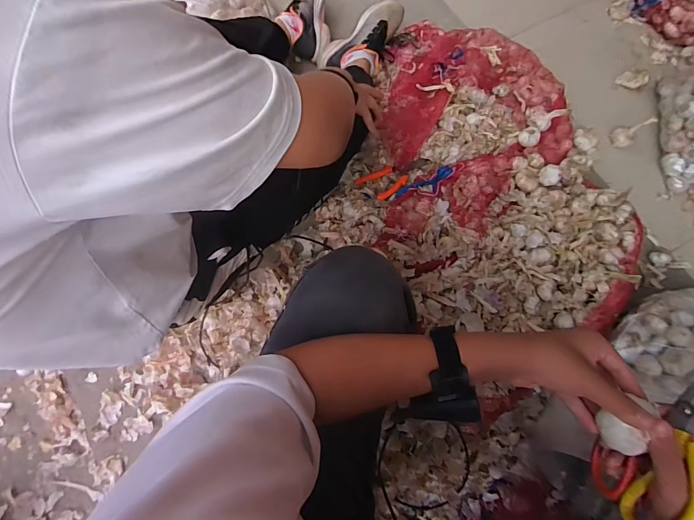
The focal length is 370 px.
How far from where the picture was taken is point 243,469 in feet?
0.717

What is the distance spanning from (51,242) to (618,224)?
3.473 ft

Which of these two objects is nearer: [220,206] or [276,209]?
[220,206]

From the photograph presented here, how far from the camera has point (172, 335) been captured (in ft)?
2.779

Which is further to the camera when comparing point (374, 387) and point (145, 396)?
point (145, 396)

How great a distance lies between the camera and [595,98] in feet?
4.152

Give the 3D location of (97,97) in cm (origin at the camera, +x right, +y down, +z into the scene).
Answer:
(-14.9, -9.7, 21.5)

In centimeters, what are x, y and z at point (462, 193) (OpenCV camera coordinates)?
(27.9, -16.3, 90.1)

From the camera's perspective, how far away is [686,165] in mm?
990

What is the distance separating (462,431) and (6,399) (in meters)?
1.098

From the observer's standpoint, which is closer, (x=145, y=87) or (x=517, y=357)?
(x=145, y=87)

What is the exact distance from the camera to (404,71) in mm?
1048

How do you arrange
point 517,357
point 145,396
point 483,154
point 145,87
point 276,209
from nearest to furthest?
point 145,87 < point 517,357 < point 276,209 < point 145,396 < point 483,154

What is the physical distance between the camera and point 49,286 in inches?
12.97

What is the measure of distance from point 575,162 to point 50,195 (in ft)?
3.691

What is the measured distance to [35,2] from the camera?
176 mm

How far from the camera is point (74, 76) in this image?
20.2cm

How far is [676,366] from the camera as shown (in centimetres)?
70.8

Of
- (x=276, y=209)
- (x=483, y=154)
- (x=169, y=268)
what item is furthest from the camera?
(x=483, y=154)

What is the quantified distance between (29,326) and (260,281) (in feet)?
1.678

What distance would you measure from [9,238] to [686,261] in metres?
1.367

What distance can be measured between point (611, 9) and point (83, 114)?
62.13 inches

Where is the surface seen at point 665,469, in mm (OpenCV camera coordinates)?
(281, 184, 338)
